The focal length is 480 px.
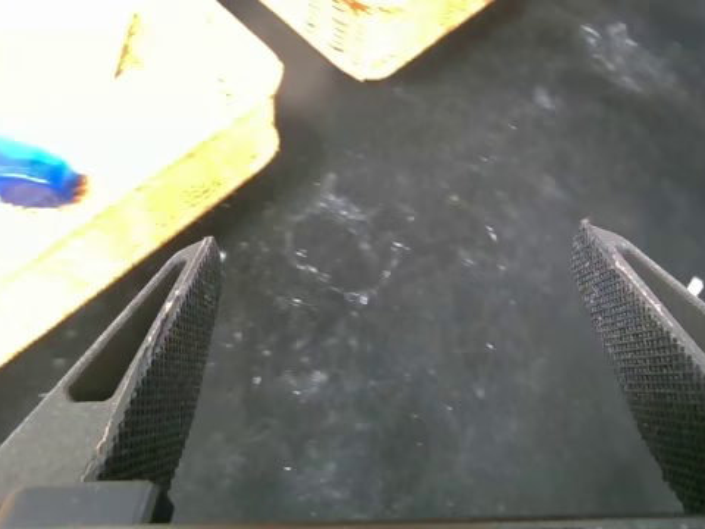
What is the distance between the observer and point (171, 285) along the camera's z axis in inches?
3.97

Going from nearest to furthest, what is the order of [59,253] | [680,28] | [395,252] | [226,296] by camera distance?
1. [59,253]
2. [226,296]
3. [395,252]
4. [680,28]

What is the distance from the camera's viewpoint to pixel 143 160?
0.307 m

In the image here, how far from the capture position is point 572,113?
0.379m

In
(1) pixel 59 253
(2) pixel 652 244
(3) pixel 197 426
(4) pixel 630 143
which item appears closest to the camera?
(1) pixel 59 253

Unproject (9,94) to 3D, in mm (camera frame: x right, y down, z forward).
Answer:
(-226, -112, 312)

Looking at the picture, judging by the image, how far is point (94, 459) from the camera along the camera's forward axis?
6.7 centimetres

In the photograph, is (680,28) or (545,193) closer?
(545,193)

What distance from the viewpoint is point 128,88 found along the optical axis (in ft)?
1.080

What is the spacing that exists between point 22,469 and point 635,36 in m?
0.532

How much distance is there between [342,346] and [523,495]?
0.420ft

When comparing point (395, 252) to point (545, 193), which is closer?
point (395, 252)

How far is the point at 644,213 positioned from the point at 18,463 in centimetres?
38.9

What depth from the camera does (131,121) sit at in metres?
0.318

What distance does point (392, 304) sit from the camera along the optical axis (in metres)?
0.293

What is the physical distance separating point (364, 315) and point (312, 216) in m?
0.075

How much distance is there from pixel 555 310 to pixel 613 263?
22.0 cm

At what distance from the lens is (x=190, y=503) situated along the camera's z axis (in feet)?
0.776

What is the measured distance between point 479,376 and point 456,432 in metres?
0.036

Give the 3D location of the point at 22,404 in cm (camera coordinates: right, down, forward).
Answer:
(-17.0, 7.3, 24.5)

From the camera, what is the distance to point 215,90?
334 millimetres

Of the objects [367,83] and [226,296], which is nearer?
[226,296]

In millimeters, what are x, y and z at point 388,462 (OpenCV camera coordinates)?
(20, 106, 255)
